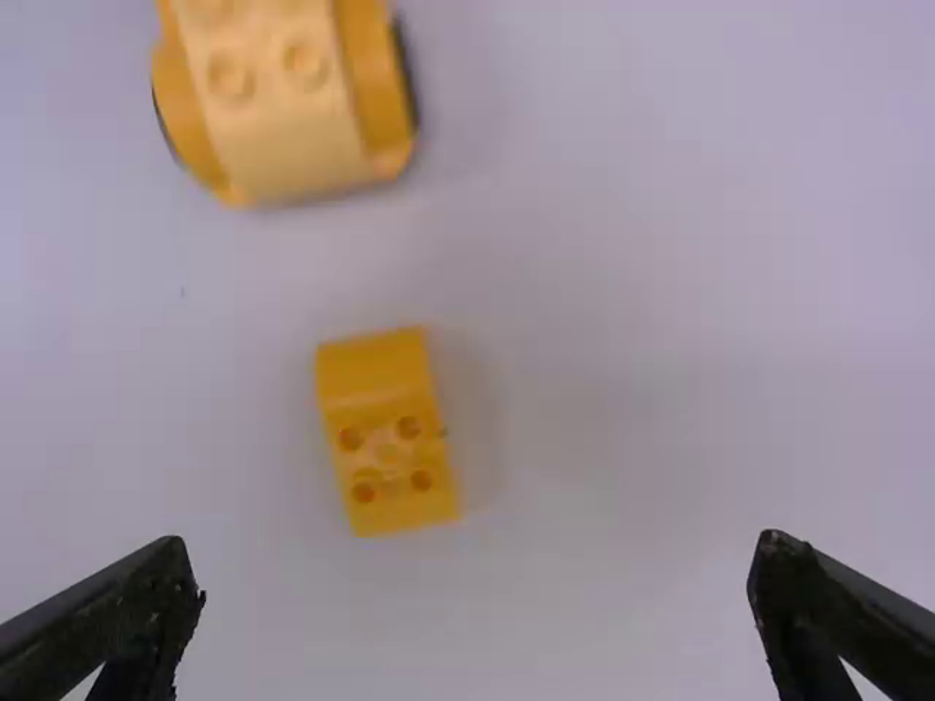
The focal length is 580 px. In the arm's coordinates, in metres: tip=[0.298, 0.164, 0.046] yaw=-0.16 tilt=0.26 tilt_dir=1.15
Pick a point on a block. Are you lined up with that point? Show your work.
Block: pixel (389, 430)
Where the gripper would land: (455, 416)
Gap right in the image ≈ -0.018 m
Gap up in the image ≈ 0.004 m
Image right, in the arm's axes = (cos(yaw), sin(yaw)) = (cos(-0.16), sin(-0.16)) = (0.987, -0.159)
Image up, in the arm's axes = (-sin(yaw), cos(yaw)) = (0.159, 0.987)
Move = gap right × image right + gap up × image up = -0.018 × (0.987, -0.159) + 0.004 × (0.159, 0.987) = (-0.017, 0.007) m
New position = tip + move = (0.298, 0.164) + (-0.017, 0.007) = (0.281, 0.171) m
Distance to move = √((-0.017)² + 0.007²) = 0.018 m
Lined up (within 0.02 m)? 0.018 < 0.02, so yes
